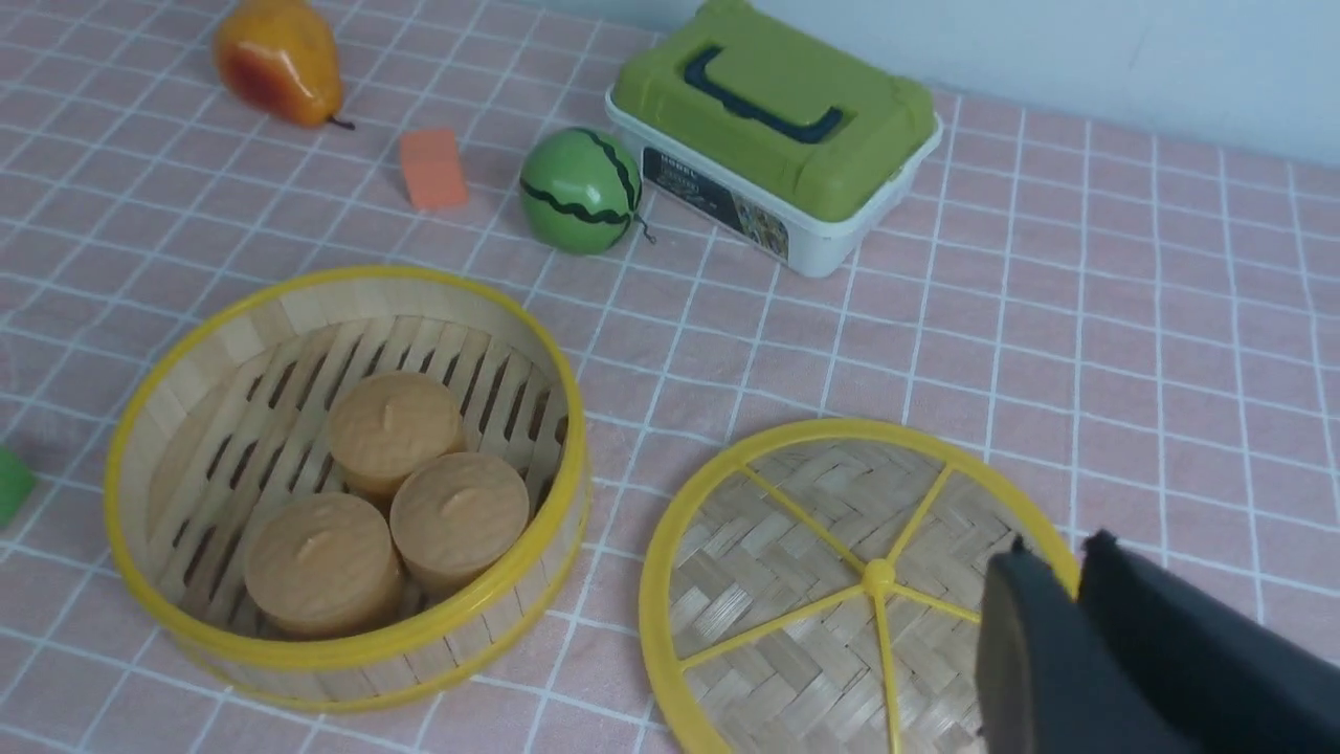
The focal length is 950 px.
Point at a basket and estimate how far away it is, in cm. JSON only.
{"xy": [347, 655], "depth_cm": 36.3}
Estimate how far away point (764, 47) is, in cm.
56.6
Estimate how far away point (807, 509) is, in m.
0.462
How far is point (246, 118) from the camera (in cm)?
66.3
